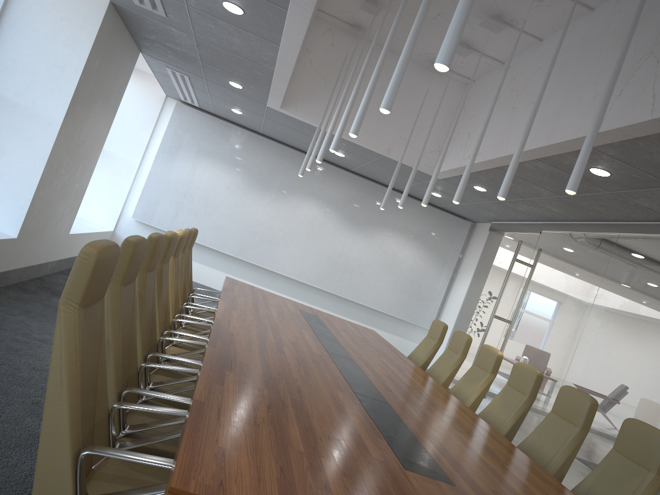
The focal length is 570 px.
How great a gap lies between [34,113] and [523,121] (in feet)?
18.1

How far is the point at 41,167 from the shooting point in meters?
6.47

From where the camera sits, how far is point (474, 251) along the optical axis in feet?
39.4

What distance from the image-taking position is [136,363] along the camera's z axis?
344 cm

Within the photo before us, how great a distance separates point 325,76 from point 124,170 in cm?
492

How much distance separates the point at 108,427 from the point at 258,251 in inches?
355

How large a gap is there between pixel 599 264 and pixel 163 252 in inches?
234

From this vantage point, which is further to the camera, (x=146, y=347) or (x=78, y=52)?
(x=78, y=52)

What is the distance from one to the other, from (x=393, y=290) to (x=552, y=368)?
4610 millimetres

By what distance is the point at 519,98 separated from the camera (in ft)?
22.3

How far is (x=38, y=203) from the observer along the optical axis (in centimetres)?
672

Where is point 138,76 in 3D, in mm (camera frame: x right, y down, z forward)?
(-3780, -3384, 11305)

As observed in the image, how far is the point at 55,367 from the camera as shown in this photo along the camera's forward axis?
7.14ft

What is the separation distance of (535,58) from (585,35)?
1.02 meters

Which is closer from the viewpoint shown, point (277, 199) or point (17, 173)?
point (17, 173)

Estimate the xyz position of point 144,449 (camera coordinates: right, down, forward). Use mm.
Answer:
(-952, 1034, 2926)

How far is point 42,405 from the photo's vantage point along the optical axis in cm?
397

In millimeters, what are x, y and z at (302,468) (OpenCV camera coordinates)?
(-104, 842, 2174)

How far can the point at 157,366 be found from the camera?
3483 mm

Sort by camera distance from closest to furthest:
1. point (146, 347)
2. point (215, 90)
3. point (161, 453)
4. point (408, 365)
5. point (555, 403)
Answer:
point (161, 453) < point (146, 347) < point (555, 403) < point (408, 365) < point (215, 90)

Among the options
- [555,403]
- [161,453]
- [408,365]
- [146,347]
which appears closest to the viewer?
[161,453]

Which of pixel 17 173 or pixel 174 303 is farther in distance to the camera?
pixel 17 173

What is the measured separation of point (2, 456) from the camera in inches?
125
